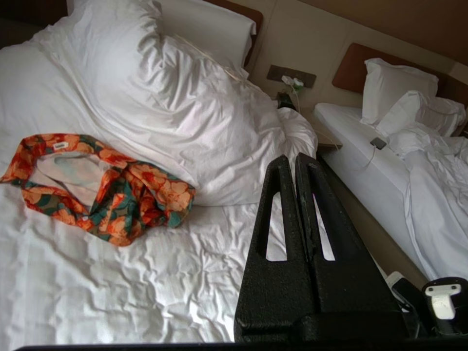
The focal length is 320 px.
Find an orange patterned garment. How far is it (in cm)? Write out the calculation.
Location: (107, 193)
Edges: (16, 153), (179, 223)
Apparent size = √((179 − 16)² + (223 − 153)²) = 177 px
Actual size ≈ 44.0 cm
Depth = focal length × actual size ÷ apparent size = 320 × 44.0 ÷ 177 = 79.5 cm
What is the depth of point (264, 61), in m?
1.792
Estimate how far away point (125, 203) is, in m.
0.743
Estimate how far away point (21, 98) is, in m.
0.845
